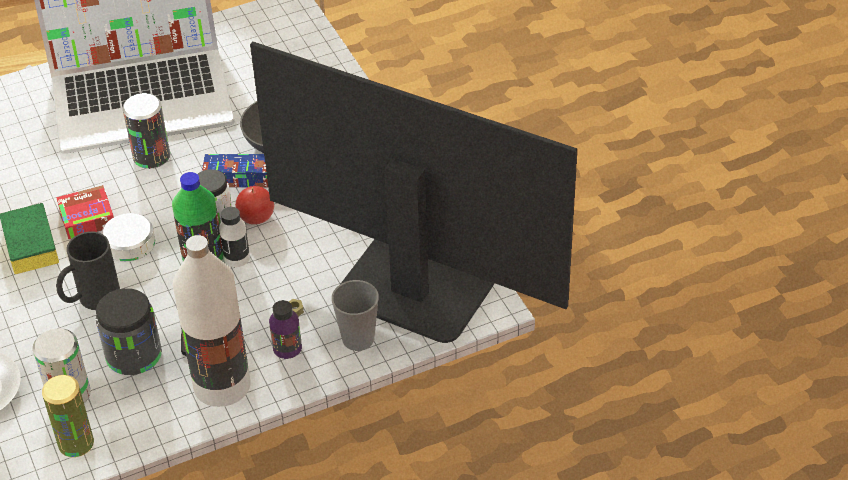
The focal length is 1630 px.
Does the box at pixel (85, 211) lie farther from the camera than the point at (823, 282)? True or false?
false
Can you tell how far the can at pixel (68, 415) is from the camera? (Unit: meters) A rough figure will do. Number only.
2.3
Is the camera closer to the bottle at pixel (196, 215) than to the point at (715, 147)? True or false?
true
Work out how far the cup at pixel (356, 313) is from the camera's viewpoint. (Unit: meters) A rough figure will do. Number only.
2.5
